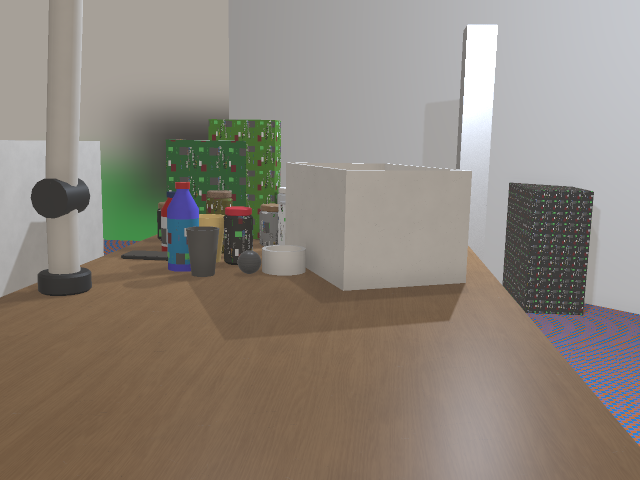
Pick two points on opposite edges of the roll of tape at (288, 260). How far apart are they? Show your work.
True size ≈ 8.8 cm
Opposite edges: (262, 260), (305, 260)
Size in the image = 305 − 262 = 43 px
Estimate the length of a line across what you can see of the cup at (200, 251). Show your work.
True size ≈ 5.2 cm
Opposite edges: (189, 251), (216, 251)
Size in the image = 216 − 189 = 27 px
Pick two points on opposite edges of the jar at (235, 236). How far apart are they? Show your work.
True size ≈ 6.0 cm
Opposite edges: (224, 236), (252, 236)
Size in the image = 252 − 224 = 28 px
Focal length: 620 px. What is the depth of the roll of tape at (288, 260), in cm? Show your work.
Distance = focal length × true size / size in the image = 620 × 8.8 / 43 = 126.9 cm
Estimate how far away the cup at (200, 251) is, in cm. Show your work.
Distance = focal length × true size / size in the image = 620 × 5.2 / 27 = 119.4 cm
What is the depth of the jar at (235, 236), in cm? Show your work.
Distance = focal length × true size / size in the image = 620 × 6.0 / 28 = 132.9 cm
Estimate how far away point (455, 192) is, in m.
1.189
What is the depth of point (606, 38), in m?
3.852
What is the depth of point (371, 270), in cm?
115.5
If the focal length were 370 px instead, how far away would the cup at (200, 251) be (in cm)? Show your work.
Distance = focal length × true size / size in the image = 370 × 5.2 / 27 = 71.3 cm
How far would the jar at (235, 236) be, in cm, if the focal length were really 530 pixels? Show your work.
Distance = focal length × true size / size in the image = 530 × 6.0 / 28 = 113.6 cm
